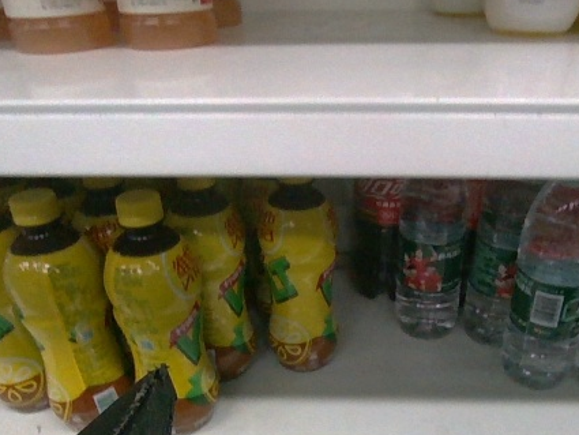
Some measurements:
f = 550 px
| measured depth of the yellow bottles located at (145, 299) | 0.382 meters |
| measured depth of the point at (350, 332) | 0.560 meters |
| measured depth of the point at (341, 122) | 0.248 meters |
| measured depth of the point at (372, 423) | 0.447 meters |
| measured depth of the point at (262, 195) | 0.459 meters |
